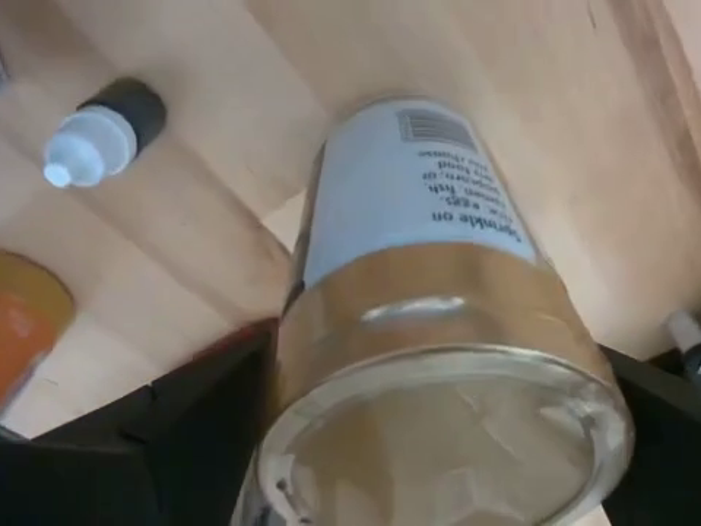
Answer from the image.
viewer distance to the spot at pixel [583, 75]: 14 cm
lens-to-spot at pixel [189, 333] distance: 21 cm
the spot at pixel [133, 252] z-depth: 19 cm
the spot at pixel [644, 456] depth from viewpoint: 7 cm
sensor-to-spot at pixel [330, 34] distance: 14 cm
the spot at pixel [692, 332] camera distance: 20 cm
